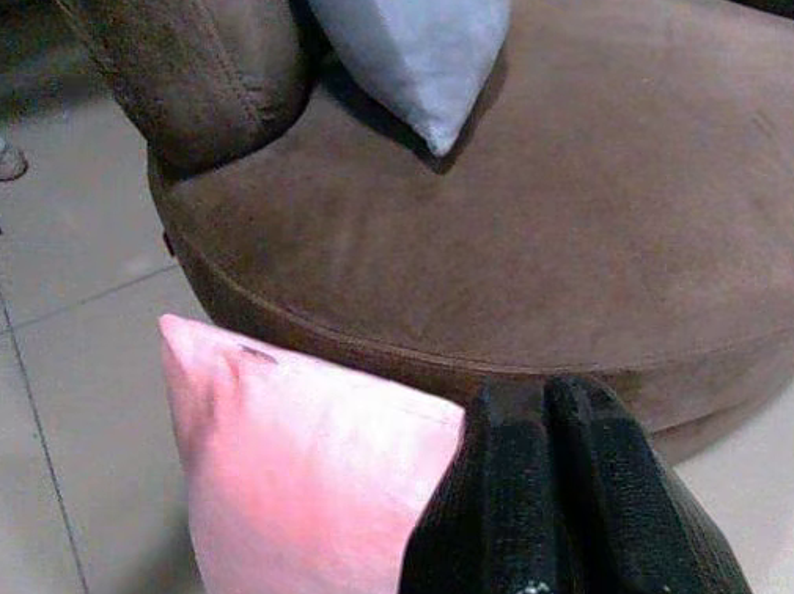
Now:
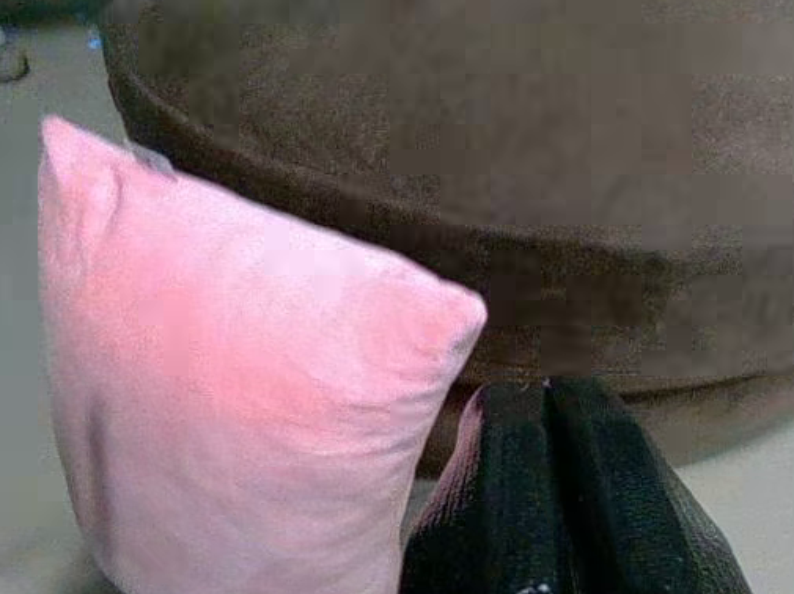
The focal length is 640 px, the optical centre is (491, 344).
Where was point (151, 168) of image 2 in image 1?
[256, 355]
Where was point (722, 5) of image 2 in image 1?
[658, 162]
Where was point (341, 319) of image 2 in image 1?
[423, 465]
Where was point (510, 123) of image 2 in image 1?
[516, 294]
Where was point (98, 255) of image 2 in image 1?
[232, 427]
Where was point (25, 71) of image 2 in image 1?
[25, 168]
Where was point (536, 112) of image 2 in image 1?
[534, 283]
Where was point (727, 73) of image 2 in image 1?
[667, 227]
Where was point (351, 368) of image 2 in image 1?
hidden
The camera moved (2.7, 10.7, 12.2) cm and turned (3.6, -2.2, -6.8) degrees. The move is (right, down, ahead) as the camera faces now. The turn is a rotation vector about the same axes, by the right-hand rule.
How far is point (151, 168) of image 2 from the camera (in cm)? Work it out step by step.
In image 1: (256, 355)
Lens distortion: small
With the camera's turn undone = (256, 355) rotated by (-3.6, 2.2, 6.8) degrees = (281, 369)
Parallax in y = 369 - 168 = 201 px
Pixels from centre = 369 - 344 = 25 px
Depth = (focal length * move down - pixels from centre * move ahead) / parallax = (640 * 10.7 - 25 * 12.2) / 201 = (6848 - 305) / 201 = 6543 / 201 = 32.6 cm
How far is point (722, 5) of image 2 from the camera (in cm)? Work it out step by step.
In image 1: (658, 162)
Lens distortion: small
With the camera's turn undone = (658, 162) rotated by (-3.6, 2.2, 6.8) degrees = (700, 225)
Parallax in y = 225 - 5 = 220 px
Pixels from centre = 225 - 344 = -119 px
Depth = (focal length * move down - pixels from centre * move ahead) / parallax = (640 * 10.7 - (-119) * 12.2) / 220 = (6848 - (-1451.8)) / 220 = 8299.8 / 220 = 37.7 cm
